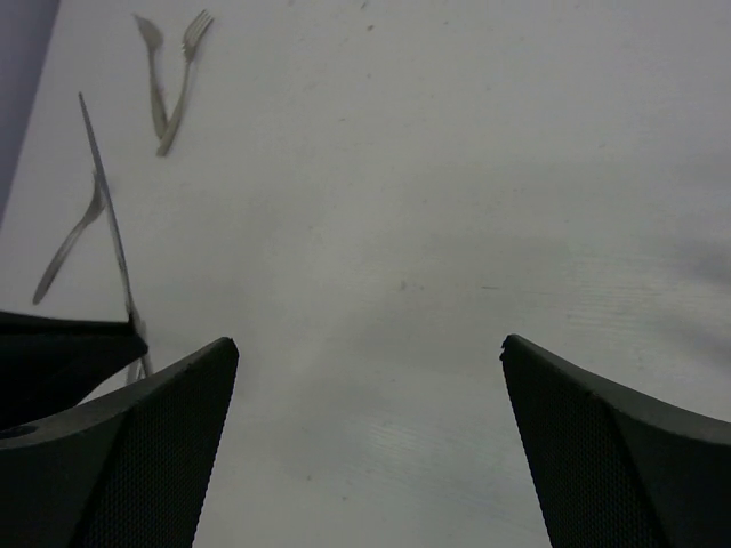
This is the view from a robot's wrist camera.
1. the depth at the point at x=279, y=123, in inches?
16.3 in
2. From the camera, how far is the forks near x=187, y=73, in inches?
19.3 in
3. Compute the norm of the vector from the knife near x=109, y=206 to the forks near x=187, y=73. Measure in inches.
7.0 in
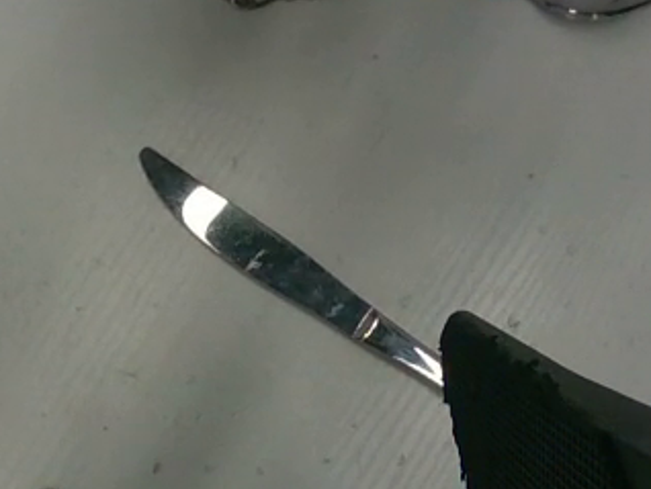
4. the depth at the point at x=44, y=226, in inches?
9.9 in
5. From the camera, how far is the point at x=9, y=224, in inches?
9.8 in
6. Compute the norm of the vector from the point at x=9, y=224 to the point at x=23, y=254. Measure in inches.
0.4 in
